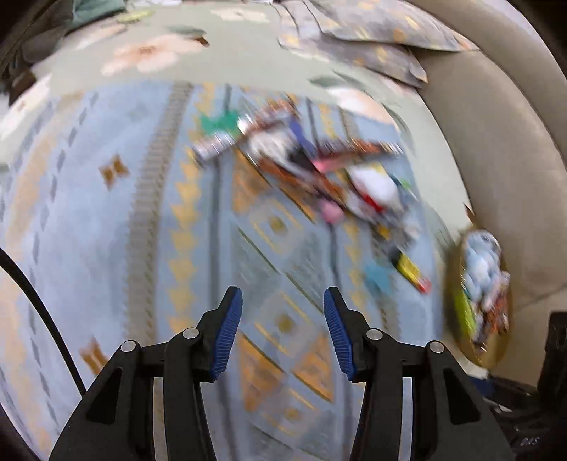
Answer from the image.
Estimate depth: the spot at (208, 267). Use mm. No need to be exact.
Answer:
185 millimeters
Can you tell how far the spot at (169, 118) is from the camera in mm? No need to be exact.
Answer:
217 millimeters
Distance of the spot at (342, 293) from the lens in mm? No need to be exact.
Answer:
218 millimeters
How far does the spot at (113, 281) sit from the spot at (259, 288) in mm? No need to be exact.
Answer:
140 millimeters
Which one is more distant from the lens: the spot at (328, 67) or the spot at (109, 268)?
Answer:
the spot at (328, 67)
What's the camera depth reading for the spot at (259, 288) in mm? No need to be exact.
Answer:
194 millimeters
